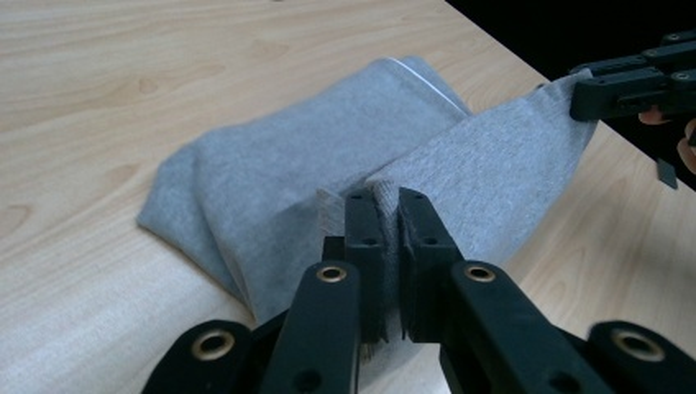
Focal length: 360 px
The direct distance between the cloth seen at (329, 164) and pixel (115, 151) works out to 4.8in.
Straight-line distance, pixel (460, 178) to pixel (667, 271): 11.4in.
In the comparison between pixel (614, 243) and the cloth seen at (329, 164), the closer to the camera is the cloth seen at (329, 164).
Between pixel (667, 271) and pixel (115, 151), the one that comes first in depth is pixel (115, 151).
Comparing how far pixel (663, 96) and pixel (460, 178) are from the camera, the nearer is pixel (460, 178).
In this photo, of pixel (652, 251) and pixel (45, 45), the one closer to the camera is pixel (45, 45).
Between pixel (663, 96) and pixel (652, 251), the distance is 7.3in.
